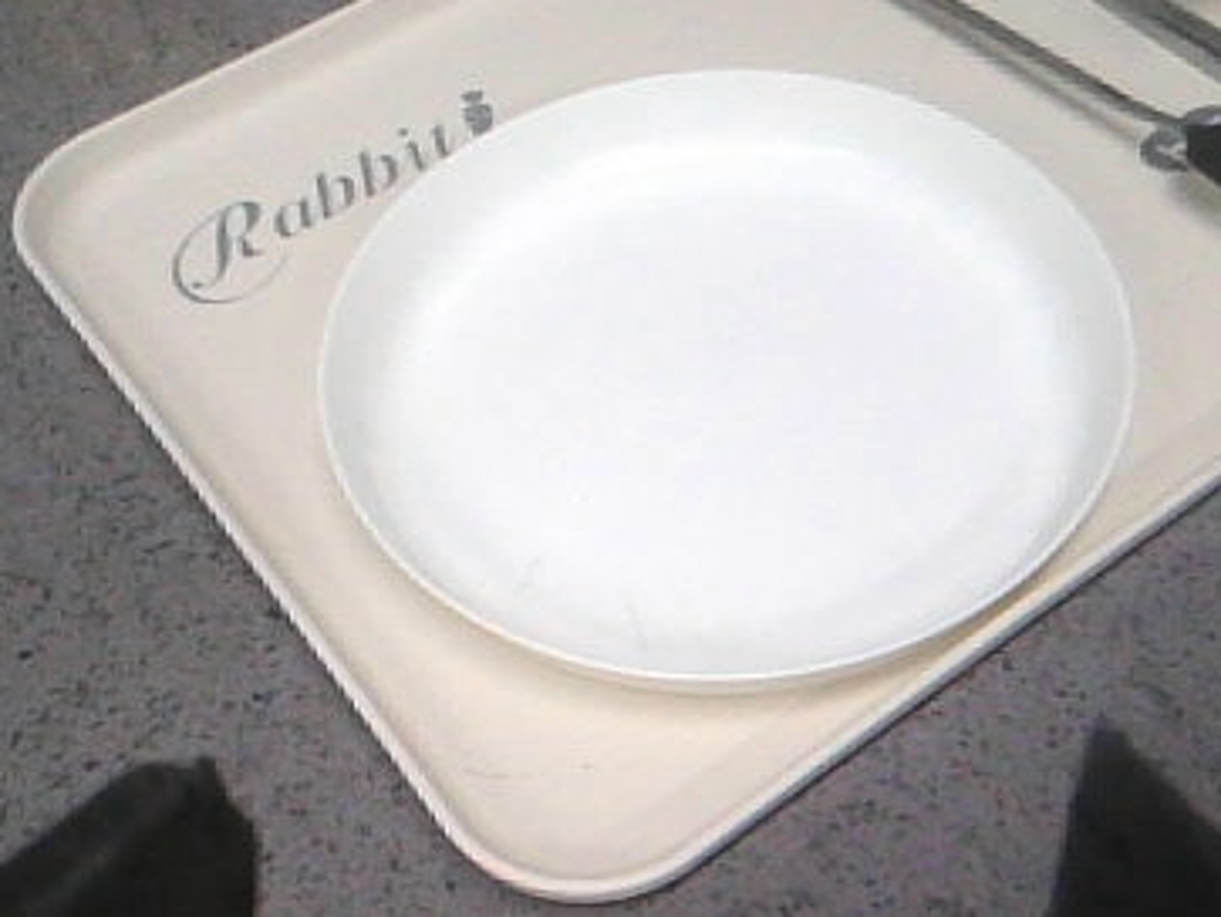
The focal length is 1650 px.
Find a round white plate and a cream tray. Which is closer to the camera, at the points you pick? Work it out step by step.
Round white plate: pixel (726, 379), depth ≈ 39.0 cm
Cream tray: pixel (193, 227), depth ≈ 43.6 cm
Compare the depths: 39.0 < 43.6
Answer: round white plate
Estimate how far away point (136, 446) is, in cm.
39.5
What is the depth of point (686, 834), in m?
0.322
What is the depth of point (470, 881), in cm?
32.3
